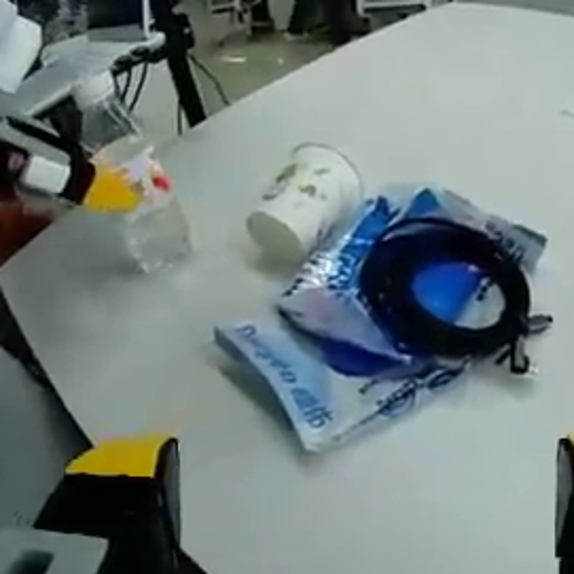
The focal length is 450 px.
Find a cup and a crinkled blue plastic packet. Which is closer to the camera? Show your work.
Cup: at (314, 193), depth ≈ 33.3 cm
Crinkled blue plastic packet: at (342, 382), depth ≈ 25.4 cm
Comparison: 25.4 < 33.3
Answer: crinkled blue plastic packet
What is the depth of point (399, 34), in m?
0.854
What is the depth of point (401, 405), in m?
0.236
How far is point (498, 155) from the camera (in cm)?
43.5
